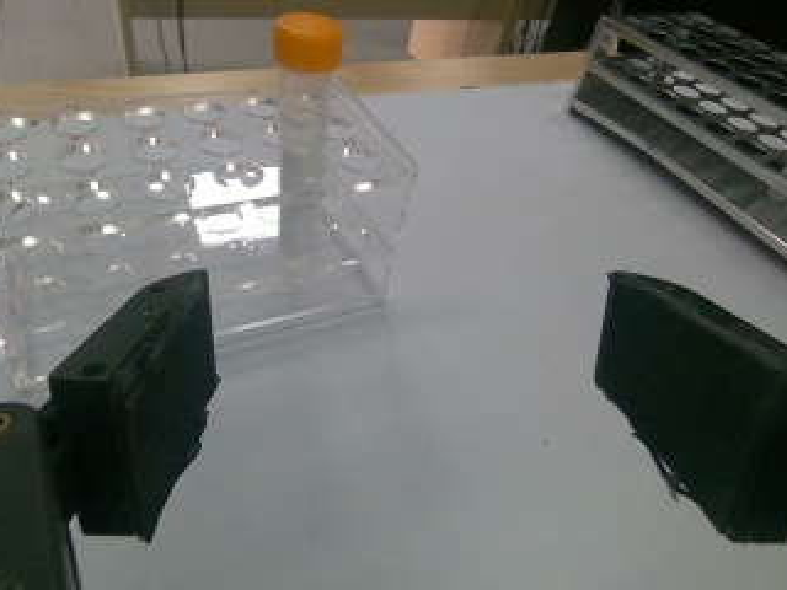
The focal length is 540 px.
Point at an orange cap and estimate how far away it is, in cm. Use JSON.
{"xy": [306, 50], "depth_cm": 15.6}
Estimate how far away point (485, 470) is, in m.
0.198
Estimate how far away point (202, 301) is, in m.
0.089
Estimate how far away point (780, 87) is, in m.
0.319
